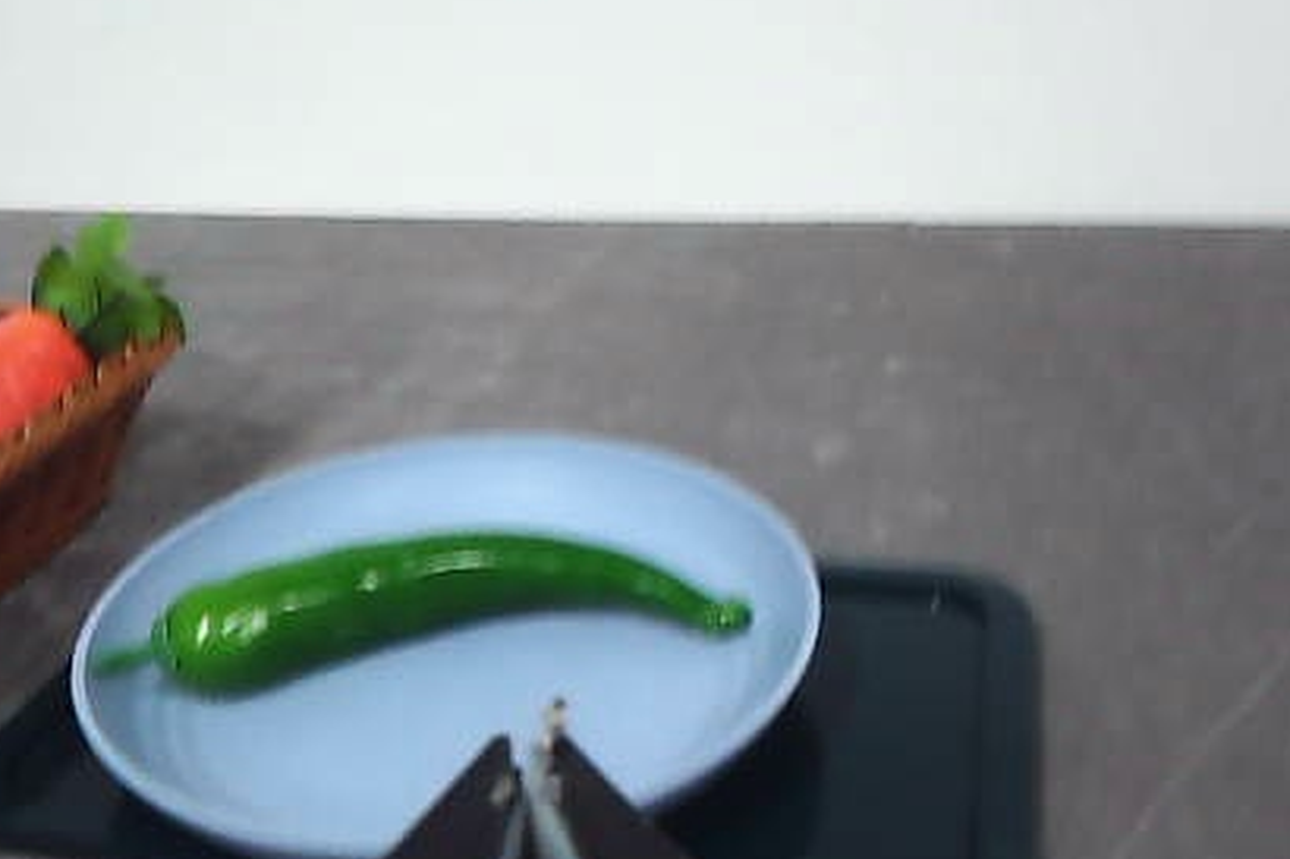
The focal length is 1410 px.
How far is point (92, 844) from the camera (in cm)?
34.8
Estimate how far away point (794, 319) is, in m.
0.629
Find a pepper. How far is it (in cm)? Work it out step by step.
Location: (423, 596)
Edges: (151, 636), (673, 572)
Apparent span = sqrt((673 - 151)^2 + (636 - 572)^2) = 526 px
Physical span ≈ 14.6 cm
Depth = focal length * physical span / apparent span = 1410 * 14.6 / 526 = 39.1 cm
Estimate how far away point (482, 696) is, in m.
0.386
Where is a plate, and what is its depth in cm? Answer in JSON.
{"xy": [410, 756], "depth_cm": 36.6}
